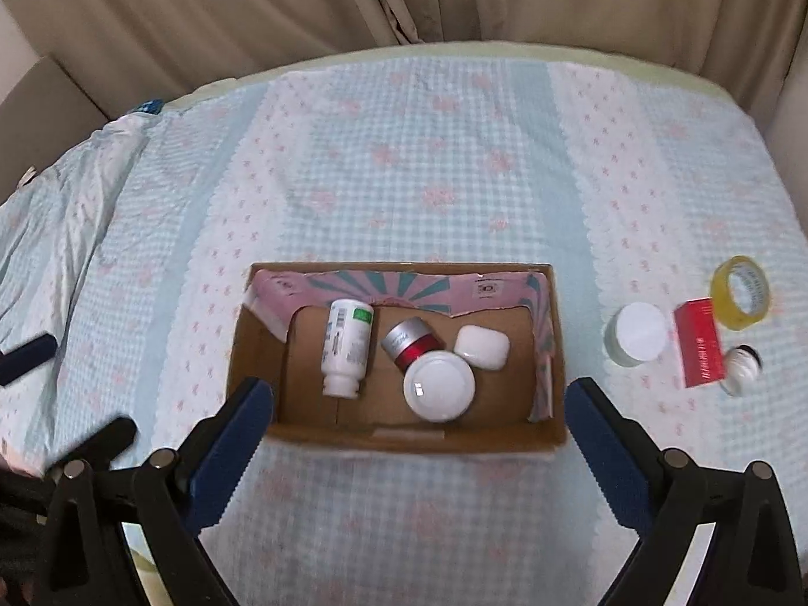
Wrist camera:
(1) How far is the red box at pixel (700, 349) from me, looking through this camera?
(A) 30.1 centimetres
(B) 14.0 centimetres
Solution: A
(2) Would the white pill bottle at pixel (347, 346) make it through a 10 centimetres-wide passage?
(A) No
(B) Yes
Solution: B
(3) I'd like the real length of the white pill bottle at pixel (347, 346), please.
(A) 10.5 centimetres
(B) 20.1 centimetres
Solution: A
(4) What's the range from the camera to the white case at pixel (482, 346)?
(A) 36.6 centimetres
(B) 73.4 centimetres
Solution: A
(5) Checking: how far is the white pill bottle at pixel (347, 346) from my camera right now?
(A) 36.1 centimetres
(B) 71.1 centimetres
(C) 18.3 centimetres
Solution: A
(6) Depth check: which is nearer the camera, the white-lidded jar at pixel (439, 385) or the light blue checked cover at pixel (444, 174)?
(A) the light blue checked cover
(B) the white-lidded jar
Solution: B
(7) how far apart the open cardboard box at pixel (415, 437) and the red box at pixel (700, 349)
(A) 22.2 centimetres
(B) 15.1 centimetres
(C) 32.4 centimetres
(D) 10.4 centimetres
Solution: C
